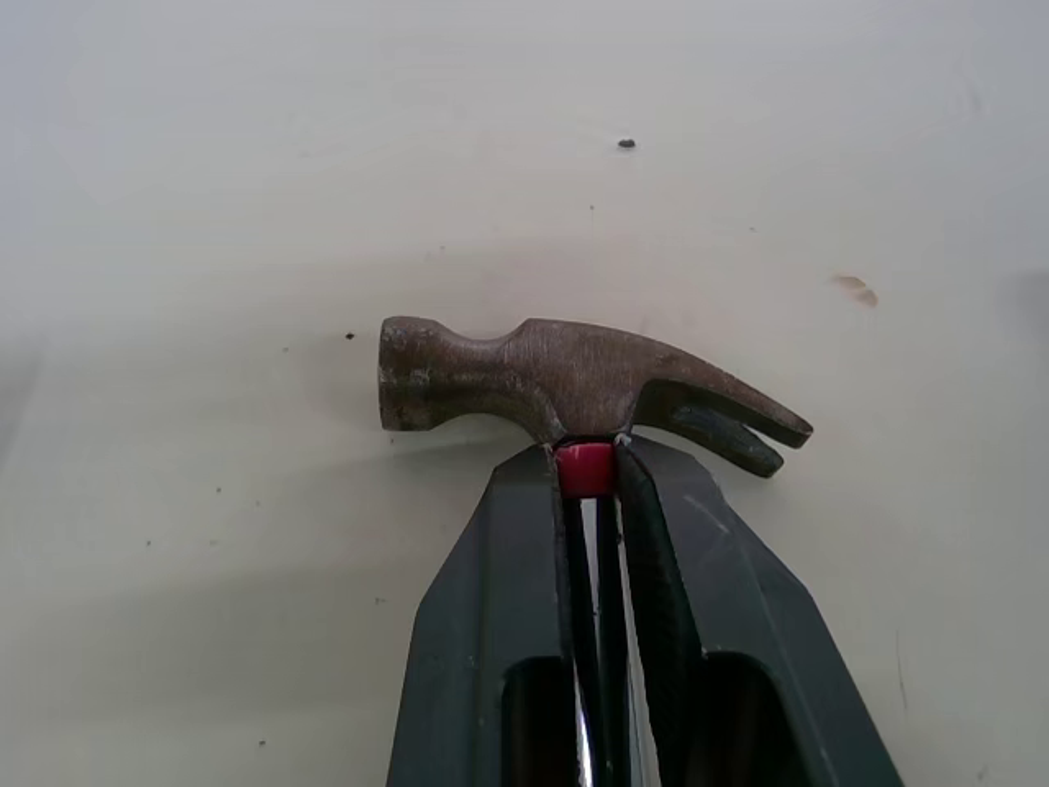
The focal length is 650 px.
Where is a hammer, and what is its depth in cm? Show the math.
Location: (558, 376)
Edge pixels: (379, 363), (797, 415)
Size in pixels = √((797 - 379)² + (415 - 363)²) = 421 px
Physical size ≈ 6.8 cm
Distance = focal length × physical size / size in pixels = 650 × 6.8 / 421 = 10.5 cm
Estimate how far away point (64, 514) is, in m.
0.099
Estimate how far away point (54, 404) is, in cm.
11.0
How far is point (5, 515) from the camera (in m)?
0.098
